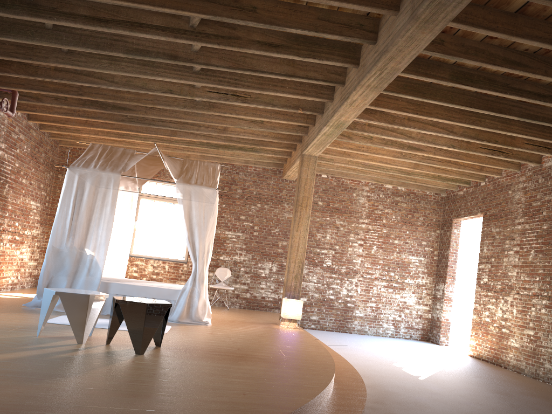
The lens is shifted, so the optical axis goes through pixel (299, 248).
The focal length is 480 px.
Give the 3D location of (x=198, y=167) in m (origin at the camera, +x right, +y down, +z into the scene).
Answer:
(-1.72, -1.37, 8.07)

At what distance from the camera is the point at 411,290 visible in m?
11.7

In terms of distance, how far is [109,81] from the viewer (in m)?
6.59

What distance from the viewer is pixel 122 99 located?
718cm

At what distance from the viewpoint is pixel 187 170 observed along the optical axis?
790 centimetres

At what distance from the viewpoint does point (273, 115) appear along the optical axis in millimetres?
7599

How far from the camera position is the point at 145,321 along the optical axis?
4.51 m

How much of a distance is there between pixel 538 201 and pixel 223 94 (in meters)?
5.71

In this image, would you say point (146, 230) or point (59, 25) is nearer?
point (59, 25)

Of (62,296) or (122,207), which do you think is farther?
(122,207)

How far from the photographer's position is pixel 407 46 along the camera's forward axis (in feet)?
14.3

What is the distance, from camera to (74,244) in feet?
22.9

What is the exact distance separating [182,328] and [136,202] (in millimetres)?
3403

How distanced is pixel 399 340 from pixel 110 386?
8.72 metres

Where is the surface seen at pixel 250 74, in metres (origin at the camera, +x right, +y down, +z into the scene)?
(-0.66, -2.32, 6.37)

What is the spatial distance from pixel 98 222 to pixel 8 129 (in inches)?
100

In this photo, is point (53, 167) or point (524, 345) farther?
point (53, 167)

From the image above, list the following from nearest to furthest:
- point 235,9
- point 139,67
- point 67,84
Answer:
point 235,9
point 139,67
point 67,84

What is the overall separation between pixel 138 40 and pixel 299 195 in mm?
3884

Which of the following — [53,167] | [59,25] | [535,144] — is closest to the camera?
[59,25]

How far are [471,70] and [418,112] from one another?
1189 mm

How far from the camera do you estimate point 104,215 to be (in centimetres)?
710

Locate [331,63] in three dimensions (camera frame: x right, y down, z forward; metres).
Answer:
(0.36, -2.10, 5.39)
